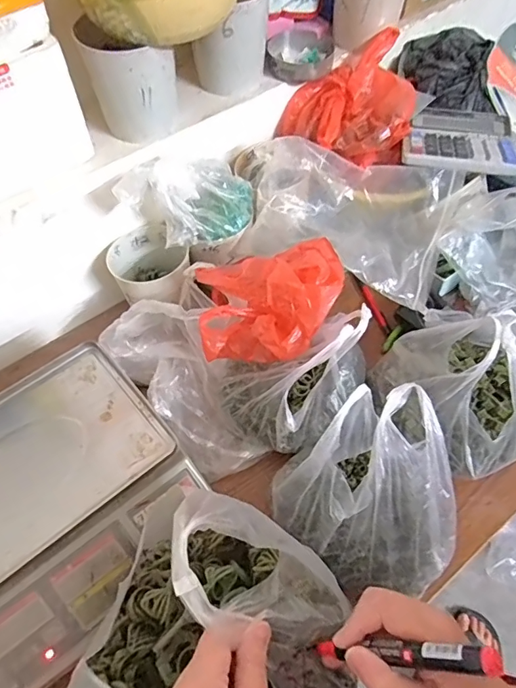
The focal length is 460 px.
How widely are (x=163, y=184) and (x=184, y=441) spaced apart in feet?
1.096

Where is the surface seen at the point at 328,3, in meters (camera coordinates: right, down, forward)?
(0.110, -0.534, 0.746)

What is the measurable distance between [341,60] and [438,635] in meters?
0.767

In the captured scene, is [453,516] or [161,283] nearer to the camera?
[453,516]

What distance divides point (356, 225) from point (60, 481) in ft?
1.686

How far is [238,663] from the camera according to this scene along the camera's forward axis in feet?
0.968

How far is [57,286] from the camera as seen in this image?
67.4 cm

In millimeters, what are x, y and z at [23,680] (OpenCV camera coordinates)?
(-217, 311, 415)

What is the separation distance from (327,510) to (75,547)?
0.249 metres

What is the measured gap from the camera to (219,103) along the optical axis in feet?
2.278

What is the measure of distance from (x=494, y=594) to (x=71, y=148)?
50.02 inches

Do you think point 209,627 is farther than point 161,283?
No

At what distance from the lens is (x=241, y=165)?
73.5 cm

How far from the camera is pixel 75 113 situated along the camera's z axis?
55.5cm

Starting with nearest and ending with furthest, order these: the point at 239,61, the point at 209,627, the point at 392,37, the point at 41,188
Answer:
the point at 209,627 < the point at 41,188 < the point at 239,61 < the point at 392,37

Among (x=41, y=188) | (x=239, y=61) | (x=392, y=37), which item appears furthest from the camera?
(x=392, y=37)

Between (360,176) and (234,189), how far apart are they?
0.179 metres

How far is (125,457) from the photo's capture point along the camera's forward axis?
46.8 cm

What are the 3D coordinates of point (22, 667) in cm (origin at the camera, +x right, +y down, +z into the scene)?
(-21.8, 30.0, 41.6)

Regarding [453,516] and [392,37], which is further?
[392,37]

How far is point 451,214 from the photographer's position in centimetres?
65.3

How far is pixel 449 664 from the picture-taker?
0.269 m

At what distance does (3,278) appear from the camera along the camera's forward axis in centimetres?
61.6
